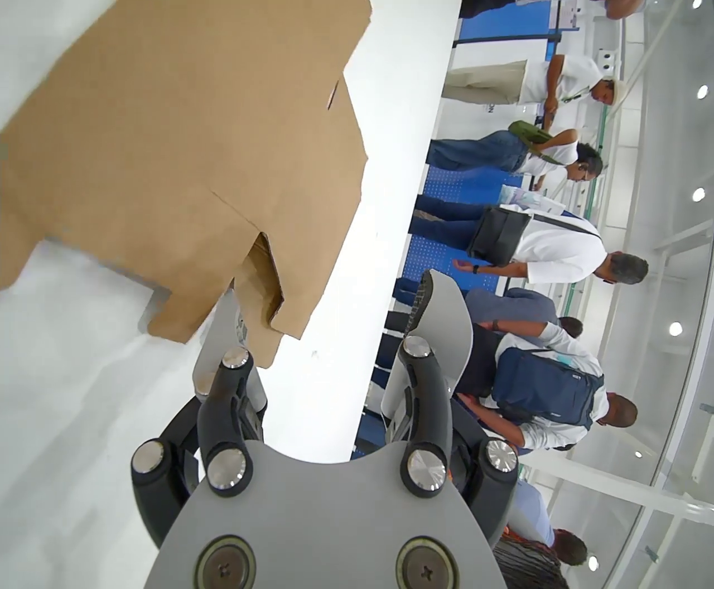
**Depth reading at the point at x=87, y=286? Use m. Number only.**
0.088

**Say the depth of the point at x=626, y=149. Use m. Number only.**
3.580

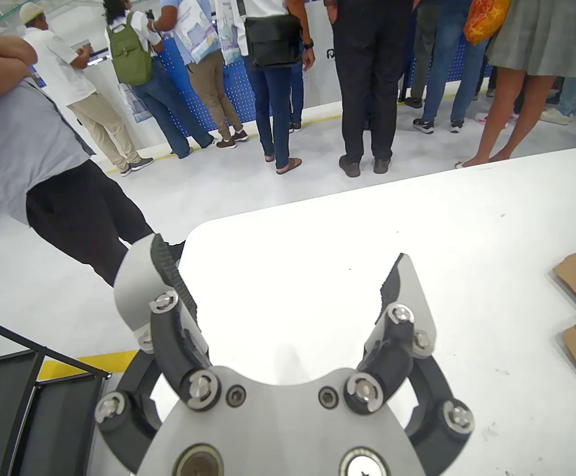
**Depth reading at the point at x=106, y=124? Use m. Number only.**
2.031

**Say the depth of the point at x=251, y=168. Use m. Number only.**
2.053

